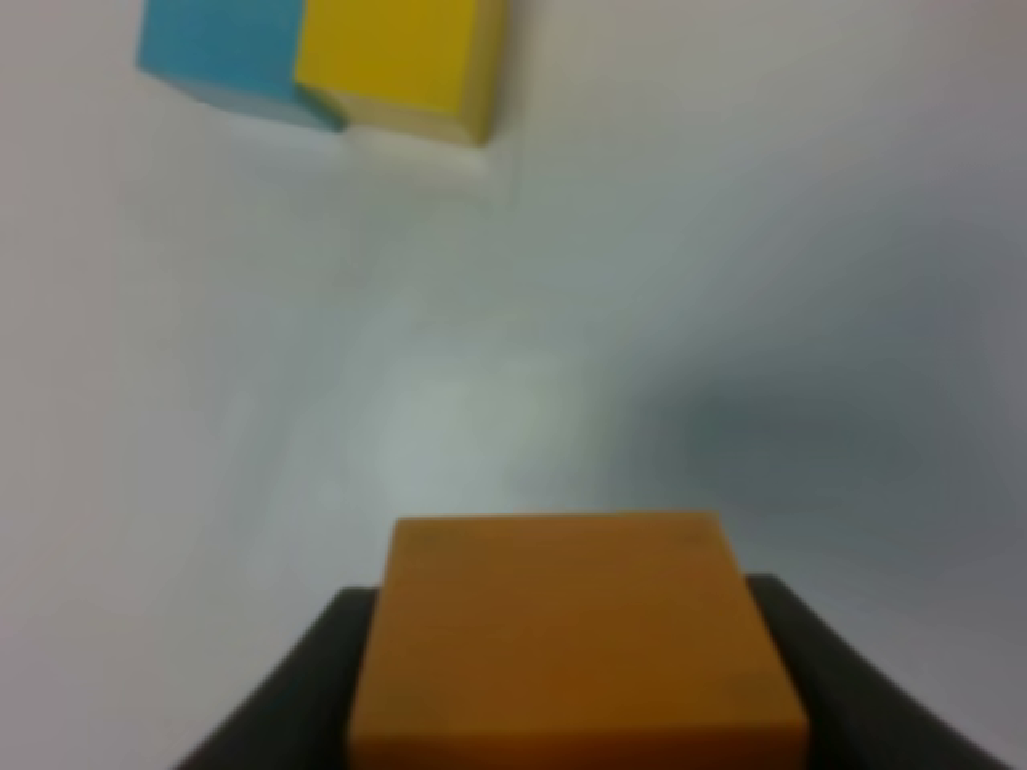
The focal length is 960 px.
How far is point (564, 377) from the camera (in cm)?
26.0
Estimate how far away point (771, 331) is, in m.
0.249
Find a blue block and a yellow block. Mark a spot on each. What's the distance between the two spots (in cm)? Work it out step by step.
Blue block: at (227, 52), depth: about 23.6 cm
Yellow block: at (408, 64), depth: about 22.6 cm
Gap in the image plane: about 4.5 cm
Depth gap = 23.6 - 22.6 = 1.0 cm
Straight-line distance = sqrt(gap in the image plane^2 + depth gap^2) = sqrt(4.5^2 + 1.0^2) = 4.6 cm
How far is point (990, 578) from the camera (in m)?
0.239
